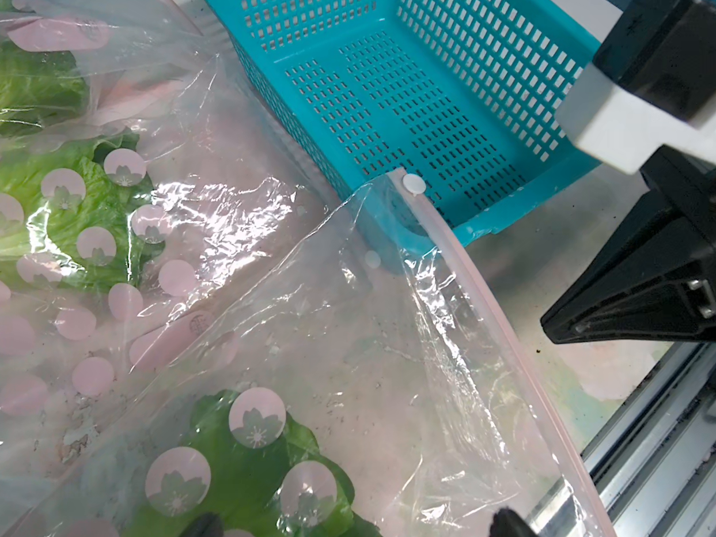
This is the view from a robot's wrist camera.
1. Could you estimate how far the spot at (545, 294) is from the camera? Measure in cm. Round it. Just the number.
36
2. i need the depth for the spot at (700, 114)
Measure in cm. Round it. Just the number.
13
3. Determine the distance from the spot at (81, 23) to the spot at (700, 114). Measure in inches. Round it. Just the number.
16
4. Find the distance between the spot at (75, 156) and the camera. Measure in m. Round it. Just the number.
0.26
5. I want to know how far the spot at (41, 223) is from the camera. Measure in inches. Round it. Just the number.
10
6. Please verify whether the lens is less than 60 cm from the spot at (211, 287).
yes
